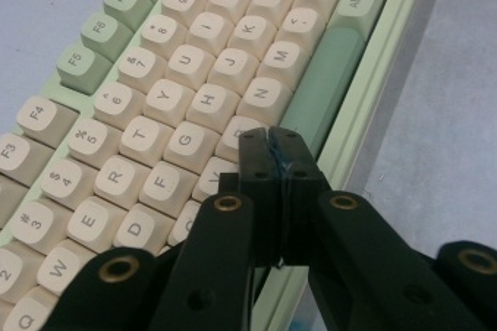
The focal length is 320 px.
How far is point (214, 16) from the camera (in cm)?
14.0
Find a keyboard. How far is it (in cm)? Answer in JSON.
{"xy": [123, 125], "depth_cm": 13.0}
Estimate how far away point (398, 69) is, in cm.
14.8
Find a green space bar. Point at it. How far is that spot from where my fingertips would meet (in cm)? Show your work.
Where the fingertips would meet: pixel (265, 162), depth ≈ 10.8 cm
Green space bar: pixel (324, 78), depth ≈ 12.2 cm
Ahead = object depth - fingertip depth = 12.2 - 10.8 = 1.4 cm
Right of the fingertips ≈ 2.3 cm
Down from the fingertips ≈ -3.3 cm
Straight-line distance = √(ahead² + right² + down²) = √(1.4² + 2.3² + (-3.3)²) = 4.3 cm
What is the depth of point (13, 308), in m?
0.108
